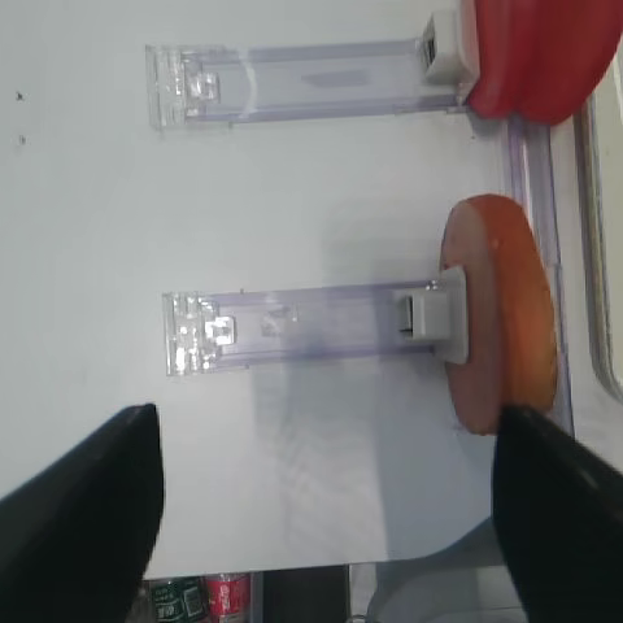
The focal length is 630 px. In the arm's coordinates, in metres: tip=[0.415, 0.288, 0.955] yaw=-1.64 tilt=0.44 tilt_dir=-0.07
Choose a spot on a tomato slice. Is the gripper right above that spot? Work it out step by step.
Tomato slice: pixel (579, 31)
Where the gripper would land: (321, 368)
Offset right in the image: about 0.095 m
Offset up in the image: about 0.126 m
Image right, in the arm's axes = (cos(yaw), sin(yaw)) = (cos(-1.64), sin(-1.64)) = (-0.069, -0.998)
Image up, in the arm's axes = (-sin(yaw), cos(yaw)) = (0.998, -0.069)
Move = offset right * image right + offset up * image up = 0.095 * (-0.069, -0.998) + 0.126 * (0.998, -0.069) = (0.119, -0.104) m
Goal = tip + move = (0.415, 0.288) + (0.119, -0.104) = (0.534, 0.184) m
Length of the move = sqrt(0.119^2 + (-0.104)^2) = 0.158 m
Lined up (within 0.02 m)? 0.158 >= 0.02, so no
